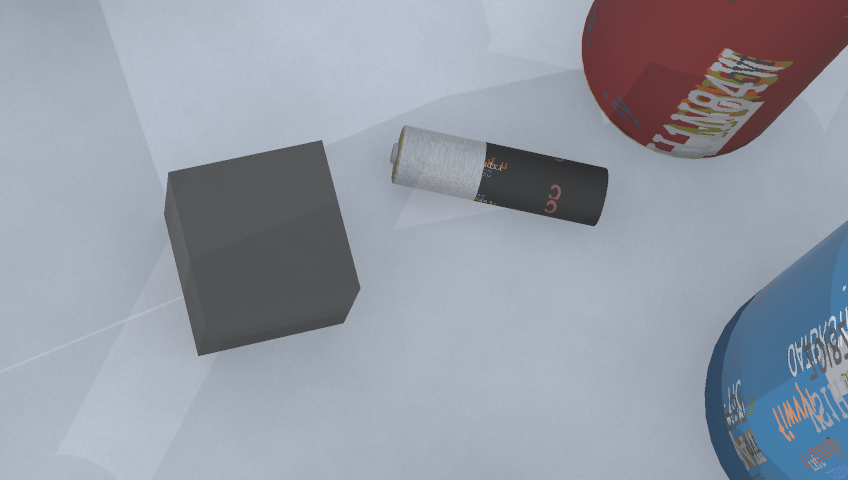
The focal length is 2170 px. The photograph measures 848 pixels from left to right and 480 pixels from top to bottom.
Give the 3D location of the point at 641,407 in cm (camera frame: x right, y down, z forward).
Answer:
(5.2, 4.0, 51.5)

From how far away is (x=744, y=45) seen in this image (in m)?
0.454

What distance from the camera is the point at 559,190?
1.677 ft

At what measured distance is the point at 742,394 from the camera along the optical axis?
487 millimetres

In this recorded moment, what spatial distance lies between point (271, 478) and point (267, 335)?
0.108ft

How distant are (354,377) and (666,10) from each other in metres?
0.114

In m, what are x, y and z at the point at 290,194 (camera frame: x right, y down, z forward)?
(-0.029, -0.010, 0.480)

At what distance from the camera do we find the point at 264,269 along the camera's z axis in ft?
1.556

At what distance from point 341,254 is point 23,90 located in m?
0.093

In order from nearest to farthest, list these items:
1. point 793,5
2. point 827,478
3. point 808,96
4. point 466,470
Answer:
1. point 793,5
2. point 827,478
3. point 466,470
4. point 808,96

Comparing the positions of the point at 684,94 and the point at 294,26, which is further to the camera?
the point at 294,26

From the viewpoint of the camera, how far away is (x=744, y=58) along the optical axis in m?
0.461

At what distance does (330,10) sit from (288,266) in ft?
0.270

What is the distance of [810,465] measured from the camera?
465 millimetres

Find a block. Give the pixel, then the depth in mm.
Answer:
(260, 247), 476 mm

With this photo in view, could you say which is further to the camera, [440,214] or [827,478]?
[440,214]

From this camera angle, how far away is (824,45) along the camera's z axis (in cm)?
45.4

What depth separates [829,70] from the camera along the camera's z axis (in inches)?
21.43
